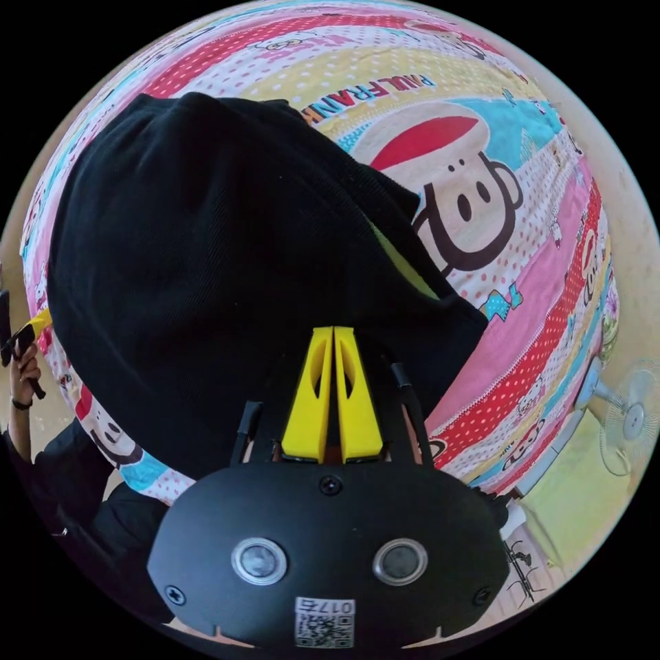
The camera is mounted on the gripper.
point (378, 309) or point (395, 425) nearer camera: point (395, 425)
distance point (263, 269) to point (383, 370): 0.095 meters
closest to lens, point (283, 442) or point (383, 370): point (283, 442)
distance from camera to point (272, 427): 0.065 meters
range to point (263, 269): 0.115 meters
point (319, 247) depth estimate: 0.111 meters
